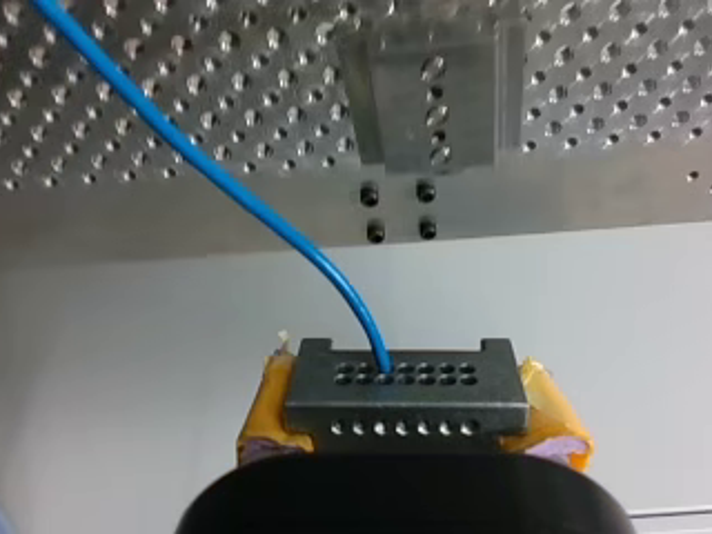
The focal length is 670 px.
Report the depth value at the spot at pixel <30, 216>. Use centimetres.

approximately 37.2 cm

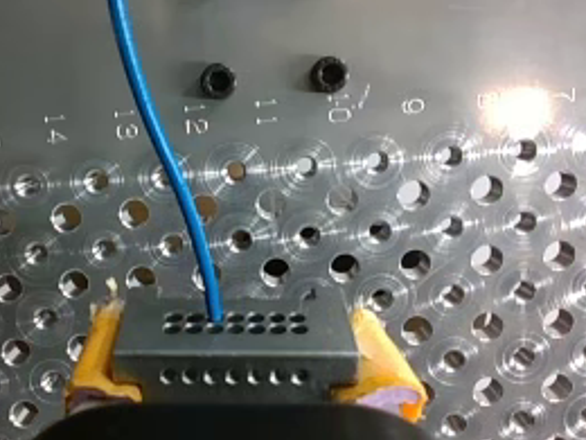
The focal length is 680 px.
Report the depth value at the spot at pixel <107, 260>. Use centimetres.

approximately 19.5 cm

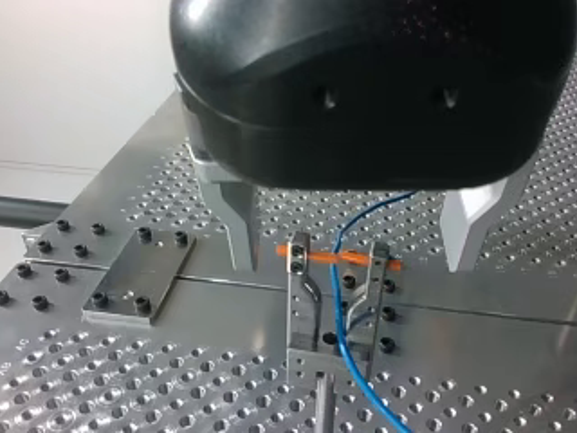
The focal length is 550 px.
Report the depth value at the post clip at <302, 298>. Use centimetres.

approximately 19.0 cm

